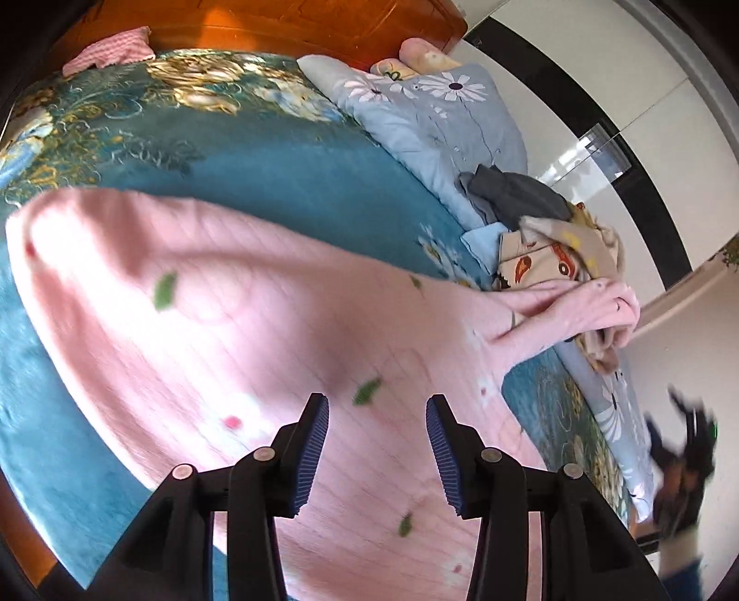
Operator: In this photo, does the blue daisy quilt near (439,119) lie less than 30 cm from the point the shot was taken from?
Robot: No.
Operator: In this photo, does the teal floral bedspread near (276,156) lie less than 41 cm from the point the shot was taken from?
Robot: Yes.
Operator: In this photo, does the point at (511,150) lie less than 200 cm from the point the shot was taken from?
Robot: Yes.
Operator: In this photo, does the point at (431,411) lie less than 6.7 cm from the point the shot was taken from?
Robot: No.
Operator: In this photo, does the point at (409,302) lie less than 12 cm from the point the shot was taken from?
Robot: No.
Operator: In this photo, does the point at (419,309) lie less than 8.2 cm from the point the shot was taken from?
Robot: No.
